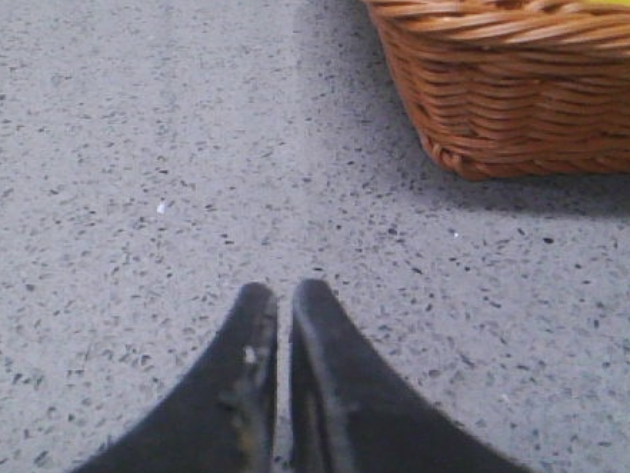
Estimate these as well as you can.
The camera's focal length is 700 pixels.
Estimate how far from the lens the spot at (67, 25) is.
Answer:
Around 299 mm
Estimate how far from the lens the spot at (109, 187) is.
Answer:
Around 214 mm
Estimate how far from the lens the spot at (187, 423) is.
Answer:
Around 72 mm
